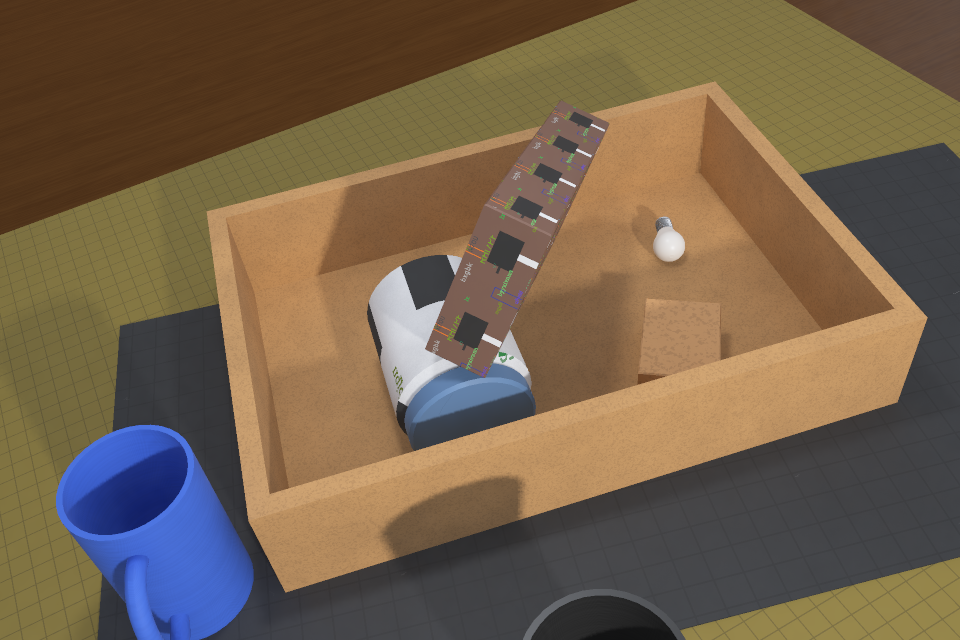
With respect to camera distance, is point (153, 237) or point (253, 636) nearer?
point (253, 636)

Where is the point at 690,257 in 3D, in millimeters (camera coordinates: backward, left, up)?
(-672, -151, 45)

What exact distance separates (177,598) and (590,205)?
0.413 m

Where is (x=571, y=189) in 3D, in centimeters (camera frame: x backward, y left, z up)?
(-50.3, -4.9, 7.0)

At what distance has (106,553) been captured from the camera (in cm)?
44.1

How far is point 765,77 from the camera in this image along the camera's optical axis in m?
0.825

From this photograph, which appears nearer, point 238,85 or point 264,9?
point 238,85

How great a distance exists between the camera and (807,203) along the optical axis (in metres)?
0.592

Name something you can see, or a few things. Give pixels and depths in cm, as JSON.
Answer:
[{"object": "jar", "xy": [431, 379], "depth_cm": 52.0}, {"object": "box", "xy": [678, 337], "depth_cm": 58.0}]

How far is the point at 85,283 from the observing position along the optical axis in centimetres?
72.4

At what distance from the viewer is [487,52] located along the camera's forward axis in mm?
2083

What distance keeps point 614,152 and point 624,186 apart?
0.117 ft

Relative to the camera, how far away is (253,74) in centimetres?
211.7

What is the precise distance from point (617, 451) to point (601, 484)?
1.15 inches

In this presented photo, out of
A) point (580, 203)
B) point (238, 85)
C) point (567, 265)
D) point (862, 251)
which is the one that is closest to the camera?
point (862, 251)

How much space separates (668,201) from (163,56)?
71.73 inches

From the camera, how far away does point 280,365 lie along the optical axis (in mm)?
639

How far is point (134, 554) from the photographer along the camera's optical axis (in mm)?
442
